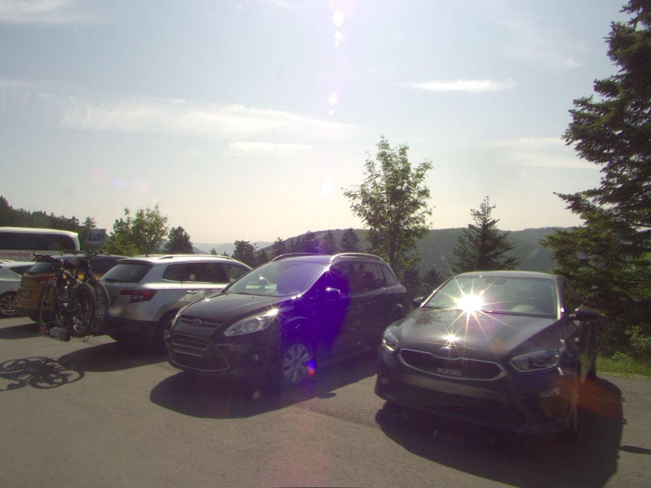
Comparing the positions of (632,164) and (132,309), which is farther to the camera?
(632,164)

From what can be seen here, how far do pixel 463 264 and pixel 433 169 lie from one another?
12.7 m

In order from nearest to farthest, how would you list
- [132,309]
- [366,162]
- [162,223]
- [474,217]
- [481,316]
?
[481,316] → [132,309] → [366,162] → [474,217] → [162,223]

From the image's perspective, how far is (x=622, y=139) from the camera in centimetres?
874

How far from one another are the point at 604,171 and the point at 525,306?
7.55 meters

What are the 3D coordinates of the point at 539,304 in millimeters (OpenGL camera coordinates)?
(2737, -747, -5164)

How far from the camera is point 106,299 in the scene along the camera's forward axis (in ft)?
20.7

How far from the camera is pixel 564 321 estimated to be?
3.82 metres

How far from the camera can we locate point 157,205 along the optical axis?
21508mm

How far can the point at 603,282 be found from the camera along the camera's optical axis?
29.8ft

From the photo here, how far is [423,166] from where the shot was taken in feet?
32.0

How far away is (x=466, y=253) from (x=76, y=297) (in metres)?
18.1

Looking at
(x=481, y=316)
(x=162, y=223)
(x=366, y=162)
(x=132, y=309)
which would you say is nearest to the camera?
(x=481, y=316)

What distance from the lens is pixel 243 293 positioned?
5302 millimetres

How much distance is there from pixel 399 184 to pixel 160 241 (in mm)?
16500

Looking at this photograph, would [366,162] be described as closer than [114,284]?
No

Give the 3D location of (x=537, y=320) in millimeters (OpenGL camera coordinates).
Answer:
(2025, -705, -3854)

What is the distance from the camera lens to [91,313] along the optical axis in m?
5.35

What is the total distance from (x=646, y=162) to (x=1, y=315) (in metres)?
16.1

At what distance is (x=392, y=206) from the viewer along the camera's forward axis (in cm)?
1010

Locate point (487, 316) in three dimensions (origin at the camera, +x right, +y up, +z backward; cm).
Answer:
(160, -69, -398)

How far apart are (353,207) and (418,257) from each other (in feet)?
7.24

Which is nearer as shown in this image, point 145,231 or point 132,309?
point 132,309
